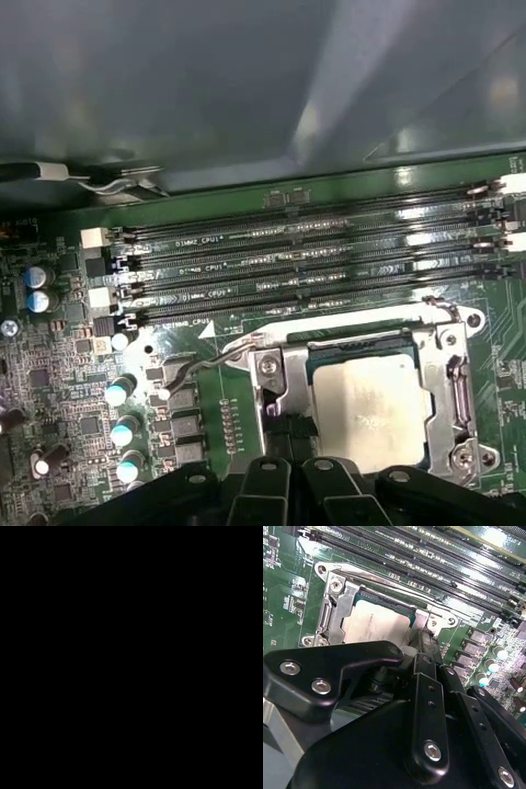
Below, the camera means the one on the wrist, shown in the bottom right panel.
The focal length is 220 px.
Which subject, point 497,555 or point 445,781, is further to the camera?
point 497,555

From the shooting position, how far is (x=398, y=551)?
0.135m

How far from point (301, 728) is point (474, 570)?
132mm

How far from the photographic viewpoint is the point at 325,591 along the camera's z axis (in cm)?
14.9

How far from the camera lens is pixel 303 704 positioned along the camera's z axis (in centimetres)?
6.7

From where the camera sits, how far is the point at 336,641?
16.3cm

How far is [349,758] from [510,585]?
5.55 inches

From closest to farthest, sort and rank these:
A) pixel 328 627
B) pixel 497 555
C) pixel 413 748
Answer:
1. pixel 413 748
2. pixel 497 555
3. pixel 328 627

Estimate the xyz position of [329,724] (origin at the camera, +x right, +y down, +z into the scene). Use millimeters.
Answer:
(-21, 22, 73)

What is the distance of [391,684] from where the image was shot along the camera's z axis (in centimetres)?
11.1

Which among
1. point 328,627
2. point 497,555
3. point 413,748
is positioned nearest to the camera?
point 413,748

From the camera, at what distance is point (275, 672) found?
0.226 feet

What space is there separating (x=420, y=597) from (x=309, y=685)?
0.103 meters

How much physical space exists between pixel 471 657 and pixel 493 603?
44mm

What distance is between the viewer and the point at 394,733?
2.82 inches

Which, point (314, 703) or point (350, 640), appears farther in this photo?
point (350, 640)

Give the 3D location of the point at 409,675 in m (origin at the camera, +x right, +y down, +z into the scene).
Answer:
(0.008, 0.009, 0.111)

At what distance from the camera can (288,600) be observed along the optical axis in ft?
0.521

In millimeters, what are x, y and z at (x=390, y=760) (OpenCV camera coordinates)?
(-1, 30, 62)

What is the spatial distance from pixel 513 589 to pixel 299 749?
0.487ft

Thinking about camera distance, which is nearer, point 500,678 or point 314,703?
point 314,703

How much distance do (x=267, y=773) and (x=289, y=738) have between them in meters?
0.121

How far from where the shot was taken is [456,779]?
64 mm
